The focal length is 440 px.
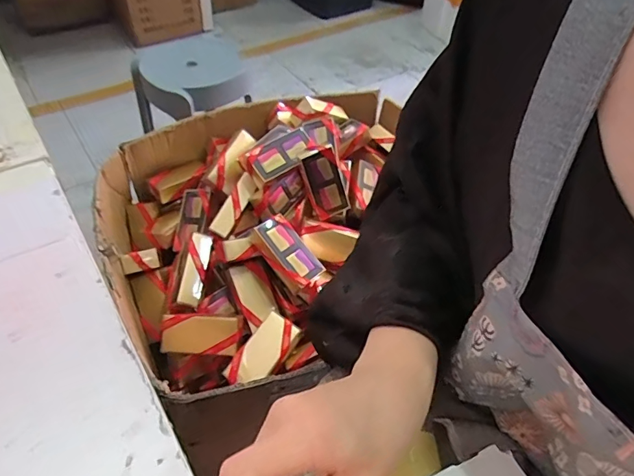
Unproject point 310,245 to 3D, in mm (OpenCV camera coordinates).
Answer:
(-11, 12, 725)

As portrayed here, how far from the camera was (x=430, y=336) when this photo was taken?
297 millimetres

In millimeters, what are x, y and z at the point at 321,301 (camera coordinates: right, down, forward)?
(5, 71, 499)

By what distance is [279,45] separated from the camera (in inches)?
91.42

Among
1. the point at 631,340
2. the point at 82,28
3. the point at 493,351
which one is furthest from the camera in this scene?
the point at 82,28

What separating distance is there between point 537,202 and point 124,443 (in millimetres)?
278

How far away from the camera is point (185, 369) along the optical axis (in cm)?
68.7

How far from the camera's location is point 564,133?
0.205m

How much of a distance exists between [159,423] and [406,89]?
78.85 inches

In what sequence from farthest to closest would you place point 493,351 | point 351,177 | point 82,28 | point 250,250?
1. point 82,28
2. point 351,177
3. point 250,250
4. point 493,351

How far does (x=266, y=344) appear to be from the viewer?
65.1 cm

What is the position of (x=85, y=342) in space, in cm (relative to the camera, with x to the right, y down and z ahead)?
(-16.8, 7.6, 32.3)

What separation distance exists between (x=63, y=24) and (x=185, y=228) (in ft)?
6.480

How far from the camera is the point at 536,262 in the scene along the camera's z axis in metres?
0.231

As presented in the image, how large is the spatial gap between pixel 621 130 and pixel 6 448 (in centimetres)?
37.6

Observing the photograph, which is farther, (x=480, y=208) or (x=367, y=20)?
(x=367, y=20)

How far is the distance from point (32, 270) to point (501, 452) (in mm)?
377

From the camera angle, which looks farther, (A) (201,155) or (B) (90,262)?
(A) (201,155)

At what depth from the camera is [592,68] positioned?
0.634ft

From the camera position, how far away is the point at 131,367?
0.310 meters

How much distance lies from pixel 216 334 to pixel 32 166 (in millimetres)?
334

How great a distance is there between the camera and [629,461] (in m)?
0.204

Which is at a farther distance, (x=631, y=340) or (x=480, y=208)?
(x=480, y=208)
